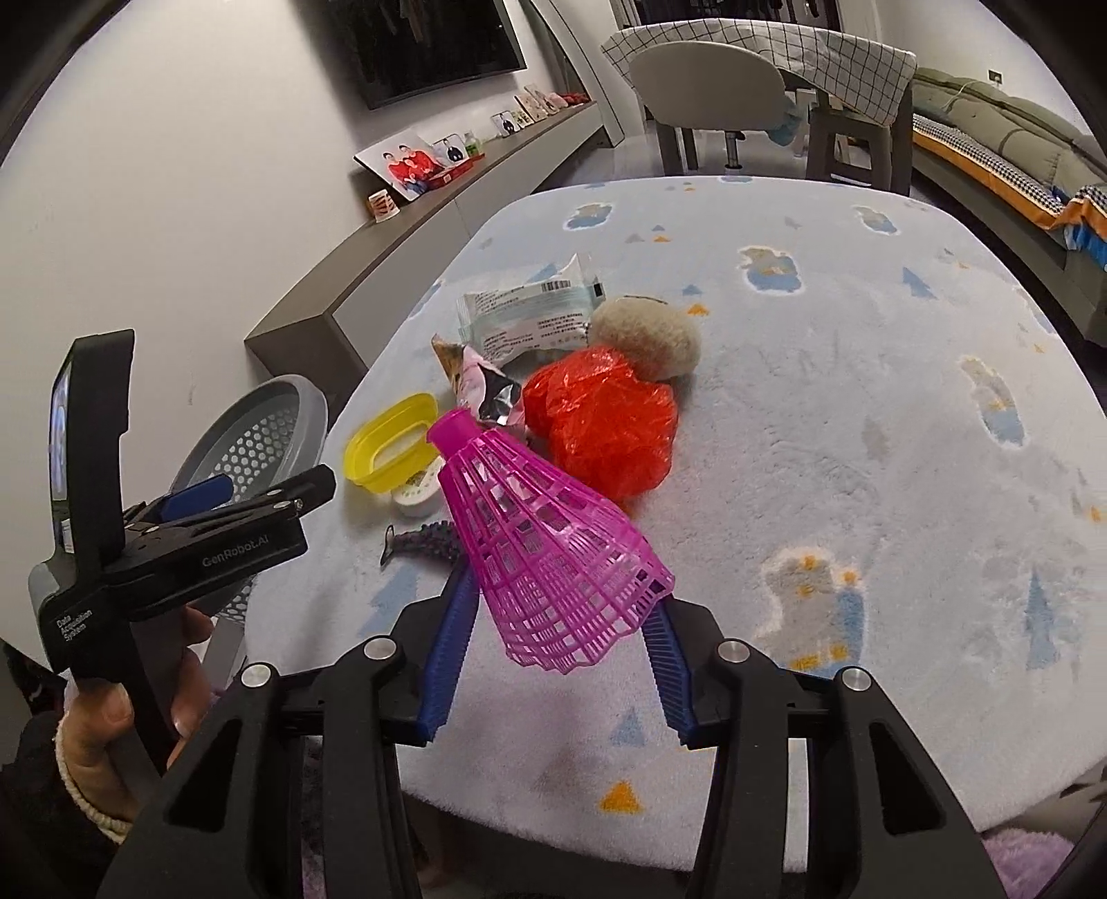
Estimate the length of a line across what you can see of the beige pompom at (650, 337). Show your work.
Real size: about 6.0 cm
Endpoints: (601, 305), (695, 367)
Apparent size = sqrt((695 - 601)^2 + (367 - 305)^2) = 113 px
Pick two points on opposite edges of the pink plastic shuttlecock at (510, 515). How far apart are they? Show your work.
Real size: about 7.3 cm
Endpoints: (435, 423), (613, 642)
Apparent size = sqrt((613 - 435)^2 + (642 - 423)^2) = 282 px
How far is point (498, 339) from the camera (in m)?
0.280
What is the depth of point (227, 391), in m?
0.721
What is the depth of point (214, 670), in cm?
65.4
